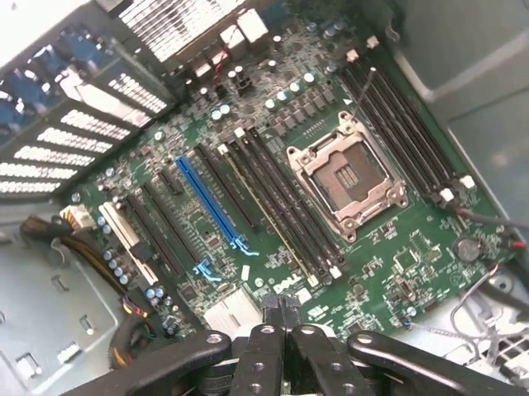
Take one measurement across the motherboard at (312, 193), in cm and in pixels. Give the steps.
Actual size: about 30.8 cm
Endpoints: (148, 302), (430, 116)
Size in pixels = sqrt((430 - 148)^2 + (302 - 116)^2) = 338 px
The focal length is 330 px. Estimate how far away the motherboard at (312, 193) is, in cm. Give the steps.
Depth = focal length * actual size / size in pixels = 330 * 30.8 / 338 = 30.1 cm
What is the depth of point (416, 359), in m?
0.089
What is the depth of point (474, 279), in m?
0.289
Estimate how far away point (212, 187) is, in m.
0.300
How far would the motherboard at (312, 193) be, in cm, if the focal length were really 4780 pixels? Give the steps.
Depth = focal length * actual size / size in pixels = 4780 * 30.8 / 338 = 435.6 cm
